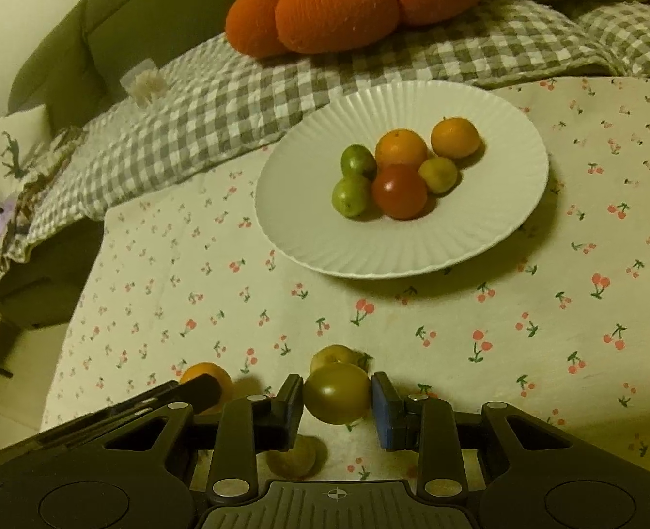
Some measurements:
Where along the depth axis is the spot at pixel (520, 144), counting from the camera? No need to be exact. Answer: around 22 centimeters
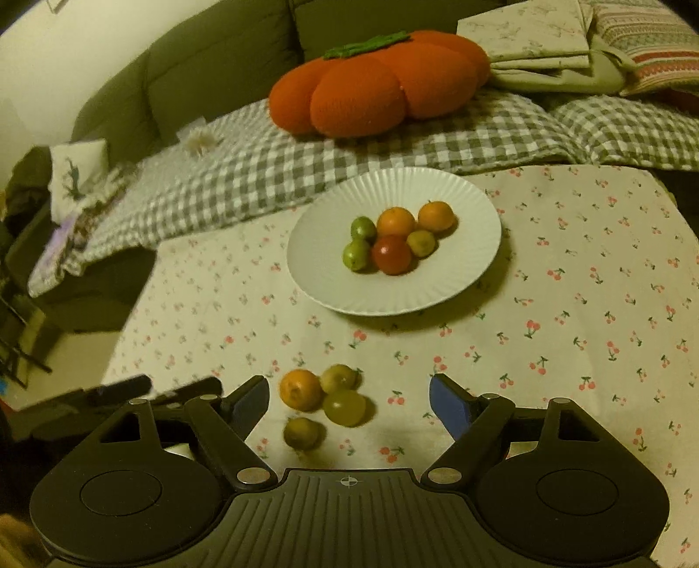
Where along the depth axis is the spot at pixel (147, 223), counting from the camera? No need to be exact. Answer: around 53 centimeters
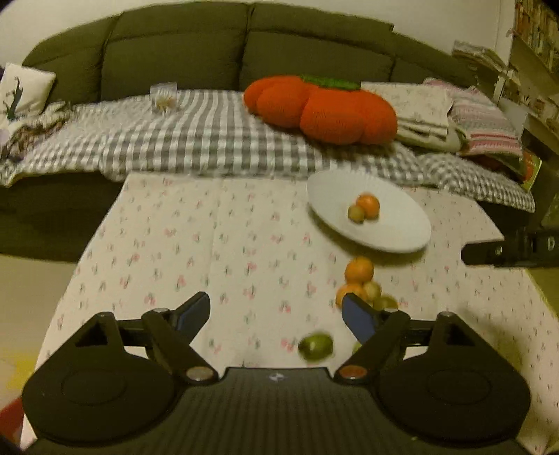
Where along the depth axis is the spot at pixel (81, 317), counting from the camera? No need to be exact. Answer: around 22 centimeters
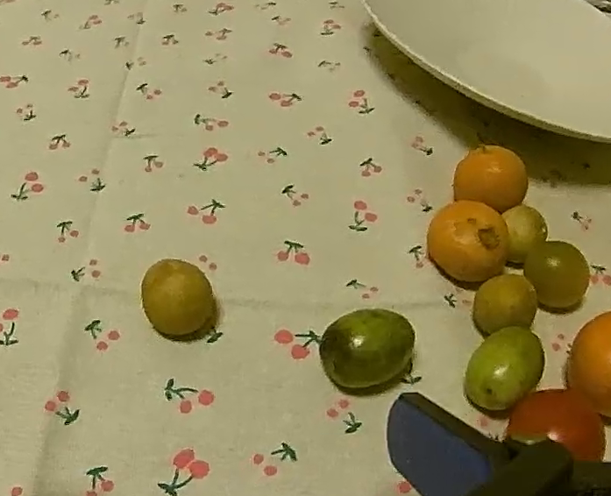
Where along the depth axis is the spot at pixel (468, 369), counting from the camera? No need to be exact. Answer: around 23 centimeters
